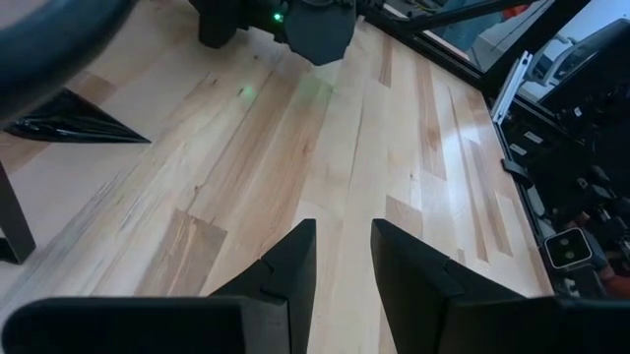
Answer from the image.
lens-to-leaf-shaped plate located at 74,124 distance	8.9 inches.
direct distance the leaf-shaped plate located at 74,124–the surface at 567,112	36.6 inches.
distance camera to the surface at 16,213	5.8 inches.
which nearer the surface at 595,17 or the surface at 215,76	The surface at 215,76.
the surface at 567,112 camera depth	29.2 inches.
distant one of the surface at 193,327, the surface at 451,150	The surface at 451,150.
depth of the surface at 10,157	7.8 inches.
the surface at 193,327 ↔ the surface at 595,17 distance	159.0 inches.
